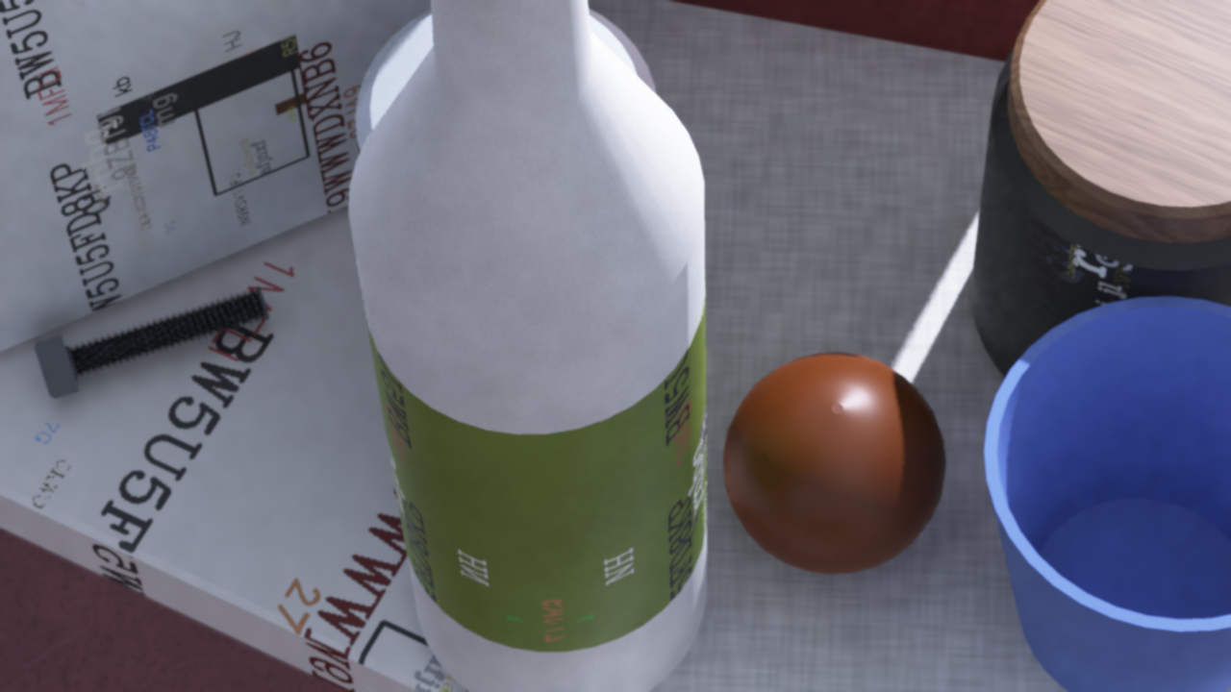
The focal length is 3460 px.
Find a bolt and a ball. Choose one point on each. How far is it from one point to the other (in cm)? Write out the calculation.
Bolt: pixel (142, 340), depth ≈ 93.0 cm
Ball: pixel (834, 463), depth ≈ 85.4 cm
Difference in the image plane ≈ 18.3 cm
Depth difference = 93.0 − 85.4 = 7.6 cm
Distance = √(difference in the image plane² + depth difference²) = √(18.3² + 7.6²) = 19.8 cm
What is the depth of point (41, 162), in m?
0.878
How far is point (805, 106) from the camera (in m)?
0.972
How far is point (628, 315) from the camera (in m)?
0.721
